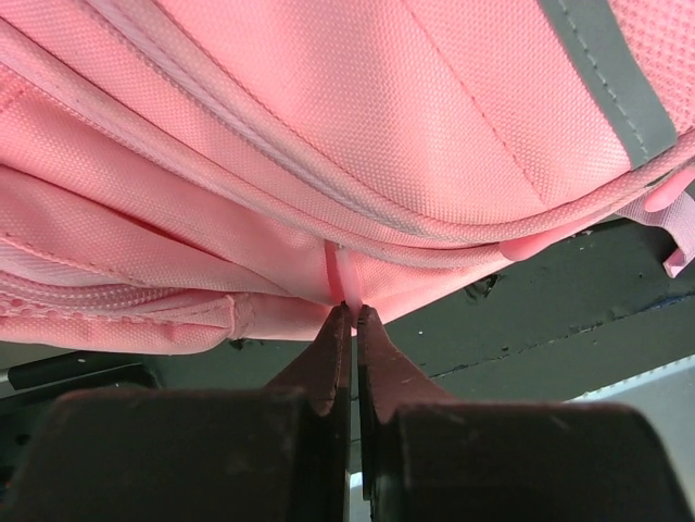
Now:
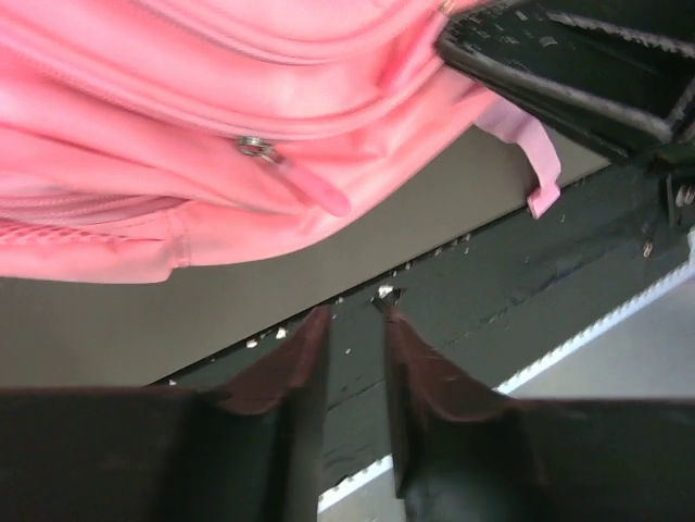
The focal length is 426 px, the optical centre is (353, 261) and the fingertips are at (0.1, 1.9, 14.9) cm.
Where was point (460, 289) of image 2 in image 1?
[561, 290]
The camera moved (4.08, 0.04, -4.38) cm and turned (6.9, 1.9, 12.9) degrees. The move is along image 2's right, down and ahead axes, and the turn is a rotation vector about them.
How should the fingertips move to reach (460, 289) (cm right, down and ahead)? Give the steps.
Match in image 1: (561, 290)
Lens distortion: small
Corrected for the turn = (561, 290) rotated by (-6.9, -1.9, -12.9) degrees = (553, 295)
Shift in x = 553 - 460 = 93 px
Pixels from centre = 553 - 353 = 200 px
Depth = (focal length * move right - pixels from centre * move ahead) / shift = (426 * 4.08 - 200 * (-4.38)) / 93 = (1738.08 - (-876)) / 93 = 2614.08 / 93 = 28.1 cm
Right of the camera = (x - centre x) * depth / focal length = (460 - 353) * 28.1 / 426 = 7.1 cm
Down from the camera = (y - centre y) * depth / focal length = (289 - 261) * 28.1 / 426 = 1.8 cm
From the fingertips = (right, down, depth) - fingertips = (7.1, 1.8, 28.1) - (0.1, 1.9, 14.9) = (7.0, -0.1, 13.2) cm
Is that point where the fingertips would close? no
